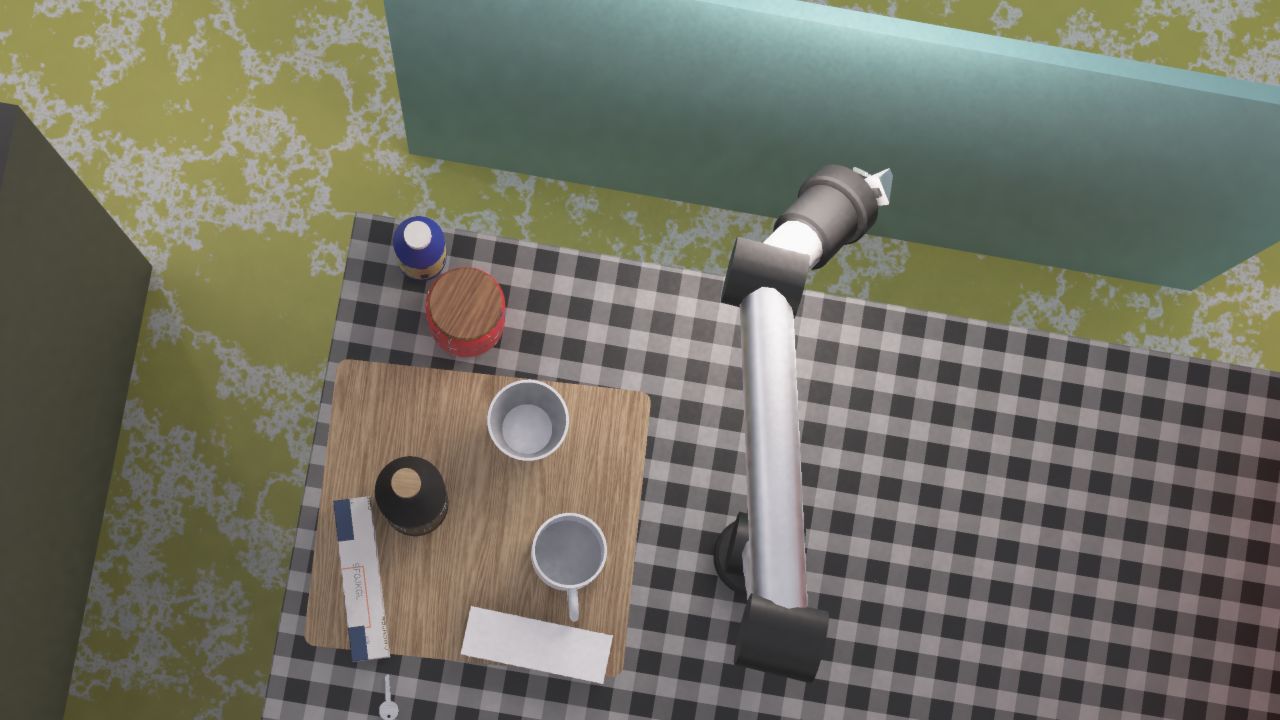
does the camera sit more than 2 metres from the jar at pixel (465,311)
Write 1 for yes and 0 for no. 1
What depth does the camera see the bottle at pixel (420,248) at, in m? 2.72 metres
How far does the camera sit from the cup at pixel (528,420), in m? 2.83 metres
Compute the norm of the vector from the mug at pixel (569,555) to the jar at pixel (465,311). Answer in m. 0.32 metres
